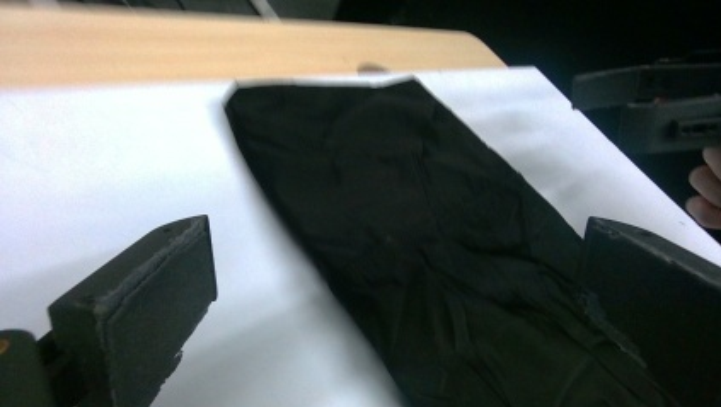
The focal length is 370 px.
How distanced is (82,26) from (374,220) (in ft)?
0.721

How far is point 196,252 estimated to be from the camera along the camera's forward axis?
0.251ft

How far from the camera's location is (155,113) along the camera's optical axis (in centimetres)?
18.6

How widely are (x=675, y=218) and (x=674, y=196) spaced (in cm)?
4.4

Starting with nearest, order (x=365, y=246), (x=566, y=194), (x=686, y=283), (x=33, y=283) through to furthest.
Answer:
(x=686, y=283), (x=33, y=283), (x=365, y=246), (x=566, y=194)

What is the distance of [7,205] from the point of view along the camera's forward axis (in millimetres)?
135

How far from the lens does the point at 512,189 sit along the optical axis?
25.0 cm

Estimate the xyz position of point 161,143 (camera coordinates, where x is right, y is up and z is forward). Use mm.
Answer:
(-96, 29, 177)

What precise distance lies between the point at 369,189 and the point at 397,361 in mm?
88

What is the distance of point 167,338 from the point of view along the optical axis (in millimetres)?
67

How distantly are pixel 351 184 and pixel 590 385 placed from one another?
16.3 cm

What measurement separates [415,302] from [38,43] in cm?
25.1

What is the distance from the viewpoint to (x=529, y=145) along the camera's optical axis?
1.079ft

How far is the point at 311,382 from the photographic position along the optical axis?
0.463 ft

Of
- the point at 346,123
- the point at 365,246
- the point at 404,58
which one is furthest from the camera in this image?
the point at 404,58

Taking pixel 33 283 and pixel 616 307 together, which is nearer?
pixel 616 307

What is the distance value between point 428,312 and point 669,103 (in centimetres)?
14.9

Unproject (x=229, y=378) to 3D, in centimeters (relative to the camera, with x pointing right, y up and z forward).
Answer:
(-4.7, -6.2, 13.1)

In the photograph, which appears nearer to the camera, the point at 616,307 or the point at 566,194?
the point at 616,307

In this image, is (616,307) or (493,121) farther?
(493,121)

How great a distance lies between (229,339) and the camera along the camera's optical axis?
13.8 centimetres

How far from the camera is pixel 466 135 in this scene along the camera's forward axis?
263 millimetres

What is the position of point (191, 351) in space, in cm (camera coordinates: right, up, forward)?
(-6.0, -5.3, 13.1)
